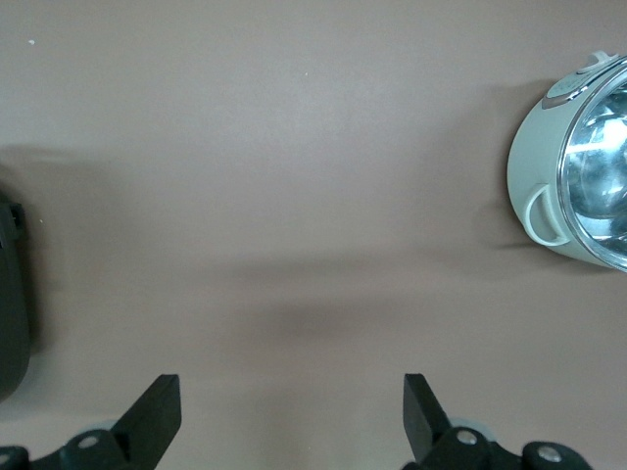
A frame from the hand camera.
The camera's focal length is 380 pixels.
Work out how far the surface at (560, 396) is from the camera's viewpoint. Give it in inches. The camera is 23.3 inches from the surface at (560, 396).
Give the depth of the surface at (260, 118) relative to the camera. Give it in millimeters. The depth is 522 millimeters.
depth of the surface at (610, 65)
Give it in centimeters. It's about 40.2 centimeters away.
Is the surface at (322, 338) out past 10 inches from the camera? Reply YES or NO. YES
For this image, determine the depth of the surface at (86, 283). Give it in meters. About 0.567 meters.
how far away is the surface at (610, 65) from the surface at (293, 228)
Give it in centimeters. Close to 41.3 centimeters.
